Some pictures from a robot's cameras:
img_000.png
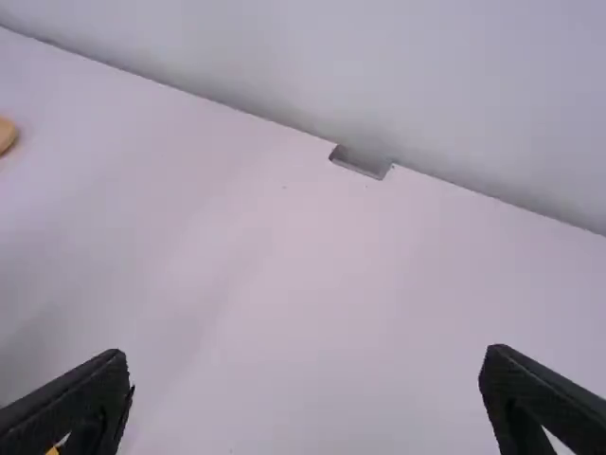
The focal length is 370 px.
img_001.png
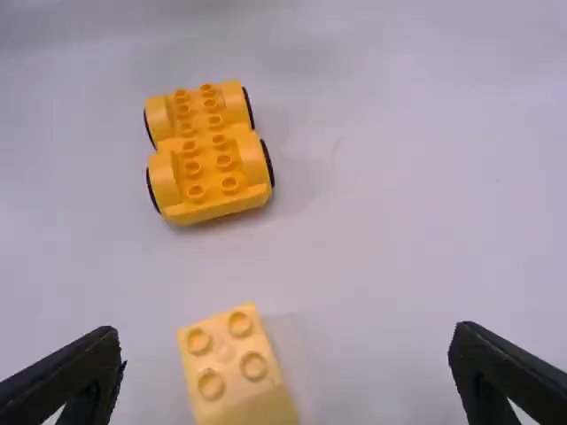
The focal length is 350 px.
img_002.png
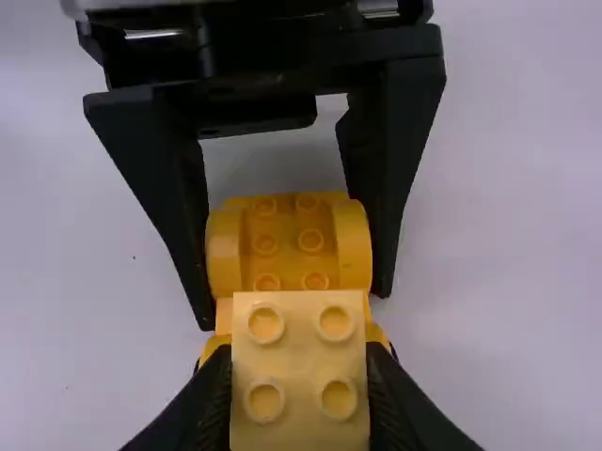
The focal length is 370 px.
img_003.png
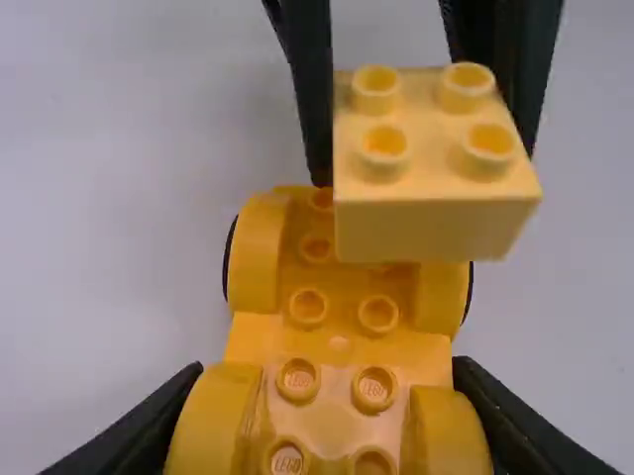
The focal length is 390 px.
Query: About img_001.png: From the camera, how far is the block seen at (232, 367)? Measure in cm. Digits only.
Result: 12.1
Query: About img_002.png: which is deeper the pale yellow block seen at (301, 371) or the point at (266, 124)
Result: point at (266, 124)
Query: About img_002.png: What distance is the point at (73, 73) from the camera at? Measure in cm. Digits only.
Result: 22.0
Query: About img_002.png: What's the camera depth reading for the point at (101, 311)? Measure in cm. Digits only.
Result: 14.2
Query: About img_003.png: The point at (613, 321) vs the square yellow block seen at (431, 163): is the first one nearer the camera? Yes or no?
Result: No
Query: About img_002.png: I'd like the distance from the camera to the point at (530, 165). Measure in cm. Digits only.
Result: 17.7
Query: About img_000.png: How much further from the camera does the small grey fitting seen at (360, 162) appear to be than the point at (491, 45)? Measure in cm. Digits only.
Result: 11.3
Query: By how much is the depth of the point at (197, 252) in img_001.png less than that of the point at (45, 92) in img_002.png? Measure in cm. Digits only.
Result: 3.9
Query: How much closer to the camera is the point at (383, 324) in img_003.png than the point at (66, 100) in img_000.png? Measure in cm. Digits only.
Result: 39.5
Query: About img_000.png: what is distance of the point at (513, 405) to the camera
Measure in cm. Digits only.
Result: 8.1
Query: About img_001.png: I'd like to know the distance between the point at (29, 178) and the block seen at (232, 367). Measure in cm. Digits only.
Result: 17.8
